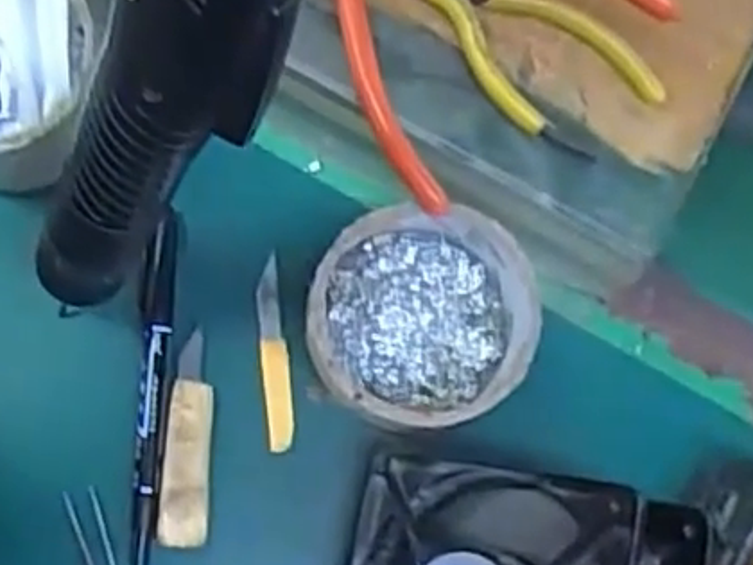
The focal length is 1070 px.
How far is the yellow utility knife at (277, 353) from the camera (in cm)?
42.7
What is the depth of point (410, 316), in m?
0.38
